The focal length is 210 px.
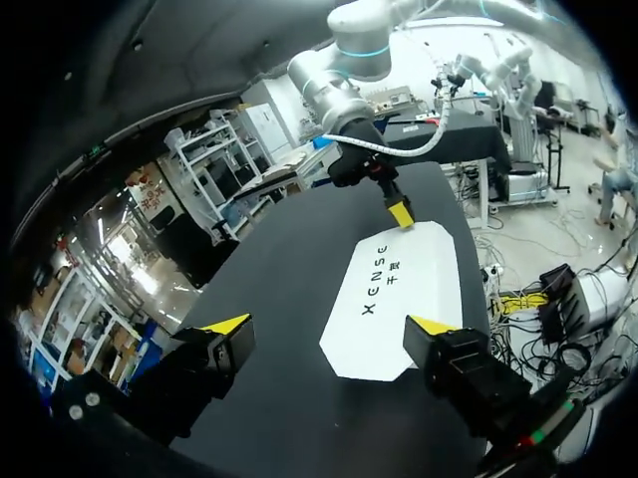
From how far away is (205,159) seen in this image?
101.73 inches

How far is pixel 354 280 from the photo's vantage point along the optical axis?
0.295m

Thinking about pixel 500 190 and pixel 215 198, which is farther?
pixel 215 198

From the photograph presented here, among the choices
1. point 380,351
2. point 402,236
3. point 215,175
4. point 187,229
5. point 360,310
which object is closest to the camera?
point 380,351

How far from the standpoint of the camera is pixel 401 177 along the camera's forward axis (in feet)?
2.015

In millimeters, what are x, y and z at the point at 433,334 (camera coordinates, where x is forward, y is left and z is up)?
(75, -44, -37)

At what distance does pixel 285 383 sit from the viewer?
0.250 metres

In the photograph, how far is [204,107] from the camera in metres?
2.949

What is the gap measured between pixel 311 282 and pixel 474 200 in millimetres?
1746

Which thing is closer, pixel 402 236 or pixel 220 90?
pixel 402 236

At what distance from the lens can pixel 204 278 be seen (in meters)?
1.588

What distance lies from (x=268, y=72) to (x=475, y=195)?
4546 mm

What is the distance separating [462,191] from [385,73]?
173.0 cm

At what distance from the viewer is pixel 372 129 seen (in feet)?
0.944

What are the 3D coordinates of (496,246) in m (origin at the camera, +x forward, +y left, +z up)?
(1.084, -1.138, -0.001)

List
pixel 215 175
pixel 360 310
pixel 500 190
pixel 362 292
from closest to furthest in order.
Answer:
pixel 360 310
pixel 362 292
pixel 500 190
pixel 215 175

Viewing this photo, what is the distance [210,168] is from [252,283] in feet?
9.412

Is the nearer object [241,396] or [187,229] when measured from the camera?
[241,396]

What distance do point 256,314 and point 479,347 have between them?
406mm

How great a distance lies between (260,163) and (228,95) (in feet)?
6.123

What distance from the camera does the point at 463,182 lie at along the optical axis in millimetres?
1672

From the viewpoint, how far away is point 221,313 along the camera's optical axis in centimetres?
44.6

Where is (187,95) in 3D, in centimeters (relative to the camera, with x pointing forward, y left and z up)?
(226.4, 240.6, 259.6)
